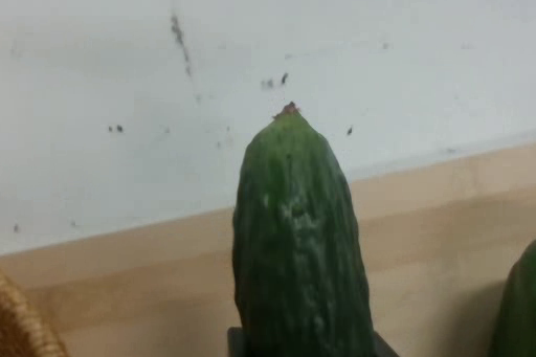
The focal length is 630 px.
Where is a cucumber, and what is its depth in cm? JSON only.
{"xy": [299, 275], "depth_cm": 13.9}
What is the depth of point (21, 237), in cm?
32.2
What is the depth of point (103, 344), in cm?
28.2
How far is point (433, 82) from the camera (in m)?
0.318
